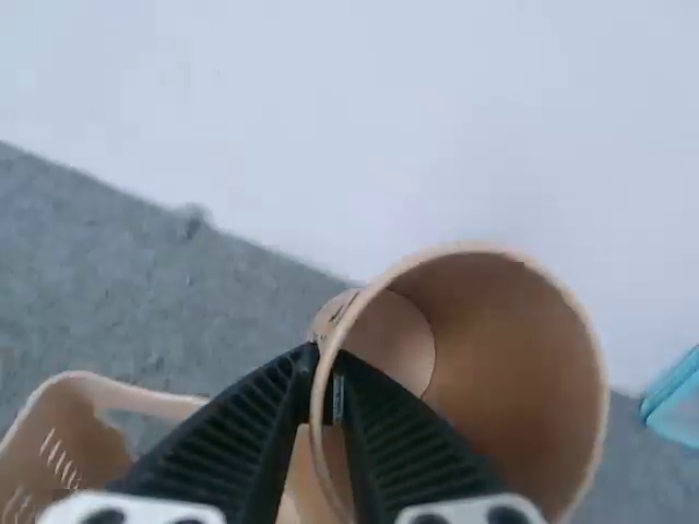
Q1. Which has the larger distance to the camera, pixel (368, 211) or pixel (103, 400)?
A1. pixel (368, 211)

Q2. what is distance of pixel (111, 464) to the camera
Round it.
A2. 29 cm

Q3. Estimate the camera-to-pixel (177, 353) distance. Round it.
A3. 41 cm

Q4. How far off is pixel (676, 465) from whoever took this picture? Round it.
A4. 47 cm

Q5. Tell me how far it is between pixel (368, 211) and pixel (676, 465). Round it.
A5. 38 cm

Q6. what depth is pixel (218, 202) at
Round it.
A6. 48 cm

